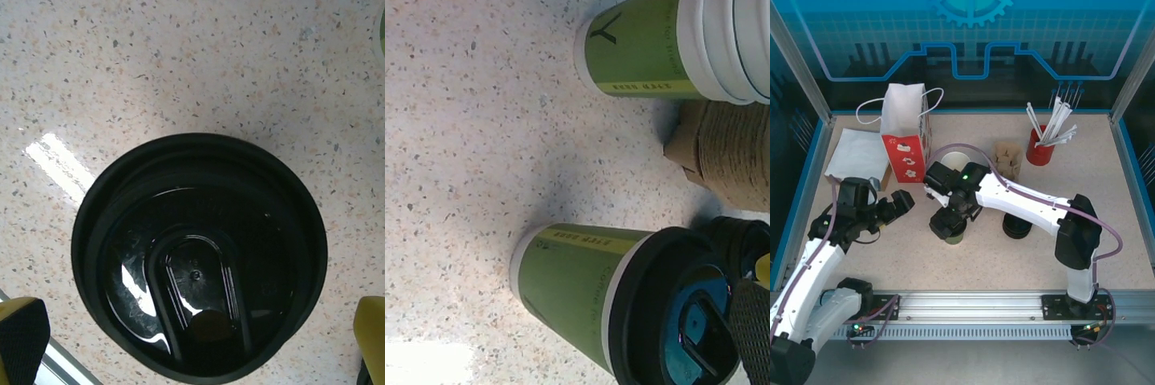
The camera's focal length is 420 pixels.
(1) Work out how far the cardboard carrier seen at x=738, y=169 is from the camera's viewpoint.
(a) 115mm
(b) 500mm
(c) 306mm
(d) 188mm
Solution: c
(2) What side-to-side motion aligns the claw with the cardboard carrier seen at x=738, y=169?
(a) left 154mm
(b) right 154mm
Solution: b
